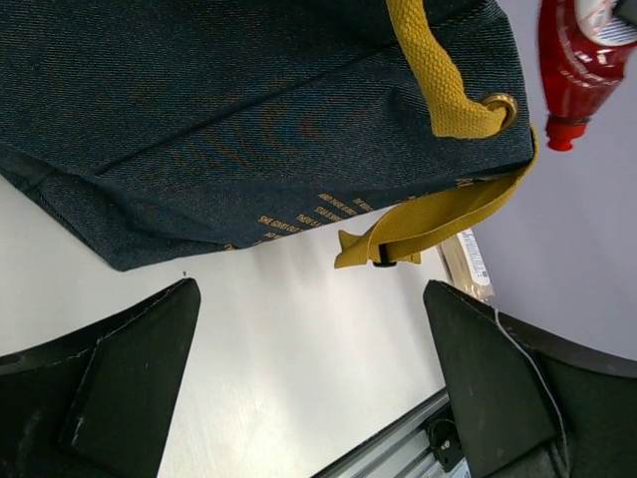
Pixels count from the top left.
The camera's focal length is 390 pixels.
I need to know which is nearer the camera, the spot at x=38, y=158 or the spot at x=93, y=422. the spot at x=93, y=422
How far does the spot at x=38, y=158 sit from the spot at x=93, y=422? 9.8 inches
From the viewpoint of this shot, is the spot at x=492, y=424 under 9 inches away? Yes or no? yes
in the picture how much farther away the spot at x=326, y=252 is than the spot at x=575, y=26 10.4 inches
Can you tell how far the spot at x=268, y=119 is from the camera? 9.5 inches
